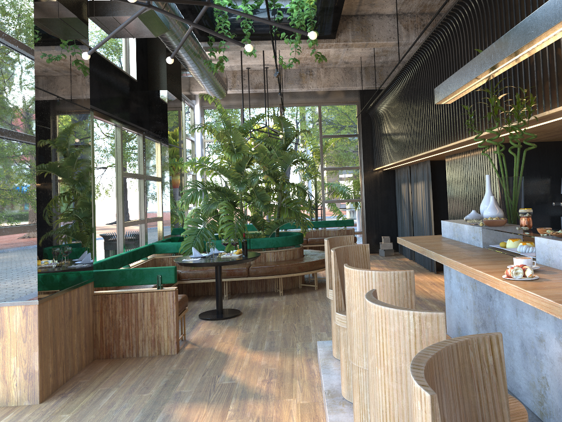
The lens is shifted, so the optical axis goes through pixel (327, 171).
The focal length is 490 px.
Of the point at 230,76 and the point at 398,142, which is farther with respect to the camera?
the point at 230,76

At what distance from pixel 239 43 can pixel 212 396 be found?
2.69 m

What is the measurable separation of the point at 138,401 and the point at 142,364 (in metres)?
0.89

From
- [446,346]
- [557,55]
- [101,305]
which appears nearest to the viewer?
[446,346]

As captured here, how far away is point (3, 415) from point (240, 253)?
3.11 m

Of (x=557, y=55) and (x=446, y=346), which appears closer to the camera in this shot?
(x=446, y=346)

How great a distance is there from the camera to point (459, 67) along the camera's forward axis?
574 cm

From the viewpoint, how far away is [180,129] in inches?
342

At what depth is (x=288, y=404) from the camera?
3.50 meters

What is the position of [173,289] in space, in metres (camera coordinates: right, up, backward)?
(-1.51, -1.15, -4.78)

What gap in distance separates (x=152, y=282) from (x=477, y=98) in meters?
3.83

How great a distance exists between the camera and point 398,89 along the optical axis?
8.87 meters

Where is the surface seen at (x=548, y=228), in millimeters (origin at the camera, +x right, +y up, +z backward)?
(1287, -331, -2842)

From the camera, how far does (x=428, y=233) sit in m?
8.89

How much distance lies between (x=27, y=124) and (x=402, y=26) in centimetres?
600

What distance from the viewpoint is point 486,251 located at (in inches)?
133

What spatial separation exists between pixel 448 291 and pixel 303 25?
490cm

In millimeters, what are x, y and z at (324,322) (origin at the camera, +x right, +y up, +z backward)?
(-37, -1759, -5708)

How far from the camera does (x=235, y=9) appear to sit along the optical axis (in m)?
7.62

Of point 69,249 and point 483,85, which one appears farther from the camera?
point 483,85

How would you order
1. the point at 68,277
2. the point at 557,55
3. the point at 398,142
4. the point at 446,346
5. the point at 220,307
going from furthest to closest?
the point at 398,142
the point at 220,307
the point at 68,277
the point at 557,55
the point at 446,346

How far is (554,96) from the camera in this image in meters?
3.70

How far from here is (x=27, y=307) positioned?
3.72 metres
